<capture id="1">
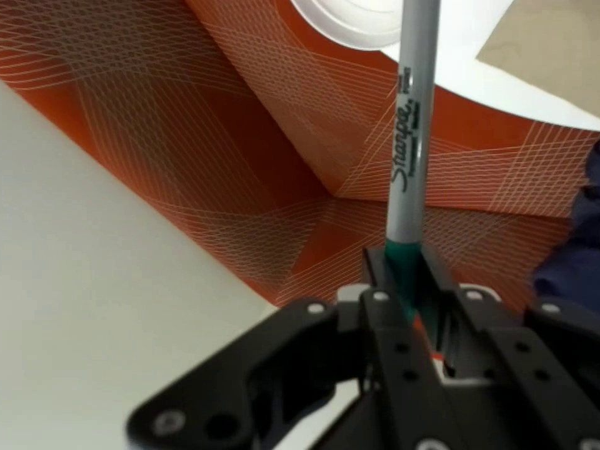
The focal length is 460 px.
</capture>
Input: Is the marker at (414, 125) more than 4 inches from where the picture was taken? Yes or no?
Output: Yes.
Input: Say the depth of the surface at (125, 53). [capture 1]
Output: 34.3 inches.
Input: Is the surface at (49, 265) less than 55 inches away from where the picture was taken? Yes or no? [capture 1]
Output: Yes.
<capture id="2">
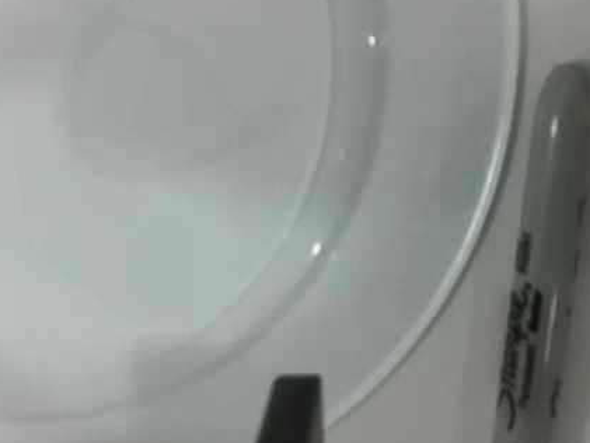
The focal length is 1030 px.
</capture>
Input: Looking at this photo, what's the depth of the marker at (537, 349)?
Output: 7.6 inches.
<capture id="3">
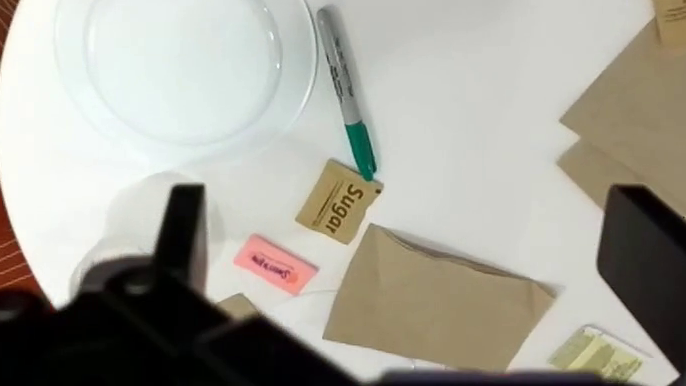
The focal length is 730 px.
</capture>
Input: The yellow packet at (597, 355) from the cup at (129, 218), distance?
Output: 15.9 inches.
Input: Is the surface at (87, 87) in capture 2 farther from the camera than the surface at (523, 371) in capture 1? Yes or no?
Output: Yes.
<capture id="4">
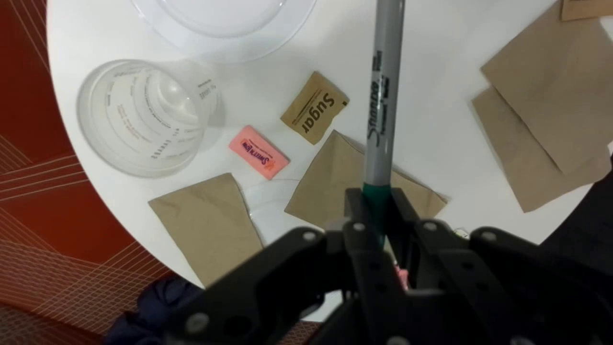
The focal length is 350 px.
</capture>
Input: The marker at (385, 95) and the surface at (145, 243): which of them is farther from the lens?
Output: The surface at (145, 243).
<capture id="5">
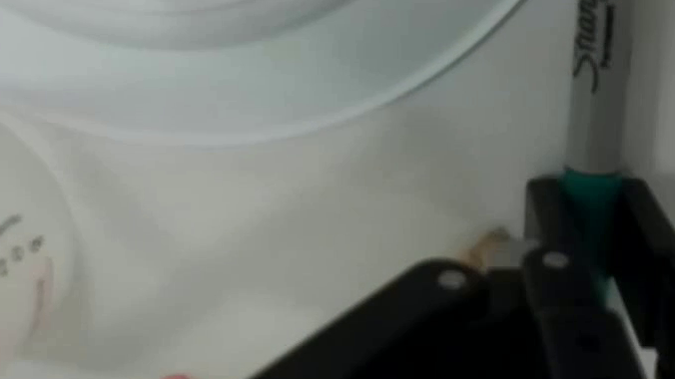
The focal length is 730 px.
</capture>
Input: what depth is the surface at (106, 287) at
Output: 7.8 inches.
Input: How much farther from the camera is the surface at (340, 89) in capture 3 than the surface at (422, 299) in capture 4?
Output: 16.8 inches.
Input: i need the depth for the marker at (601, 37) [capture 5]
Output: 5.7 inches.
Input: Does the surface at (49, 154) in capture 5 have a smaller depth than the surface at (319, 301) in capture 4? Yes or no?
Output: No.
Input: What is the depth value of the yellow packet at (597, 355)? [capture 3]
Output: 25.8 inches.
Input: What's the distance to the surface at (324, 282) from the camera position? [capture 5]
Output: 7.4 inches.
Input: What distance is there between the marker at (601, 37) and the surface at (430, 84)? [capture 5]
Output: 1.5 inches.
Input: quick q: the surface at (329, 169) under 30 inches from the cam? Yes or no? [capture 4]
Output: Yes.
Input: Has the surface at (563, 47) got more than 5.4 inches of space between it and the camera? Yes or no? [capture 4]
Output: Yes.
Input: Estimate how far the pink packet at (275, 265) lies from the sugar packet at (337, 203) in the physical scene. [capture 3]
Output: 3.1 inches.
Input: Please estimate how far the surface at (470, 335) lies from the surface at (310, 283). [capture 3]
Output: 5.6 inches.
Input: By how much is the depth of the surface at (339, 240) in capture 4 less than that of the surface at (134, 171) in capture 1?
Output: 33.5 inches.
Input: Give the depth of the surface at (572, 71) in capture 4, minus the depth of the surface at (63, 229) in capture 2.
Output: 6.0 inches.
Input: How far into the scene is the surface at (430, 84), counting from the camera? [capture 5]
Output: 6.4 inches.
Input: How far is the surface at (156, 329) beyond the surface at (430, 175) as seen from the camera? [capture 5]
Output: 1.1 inches.
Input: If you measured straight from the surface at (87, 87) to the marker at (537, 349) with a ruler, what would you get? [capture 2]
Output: 3.8 inches.
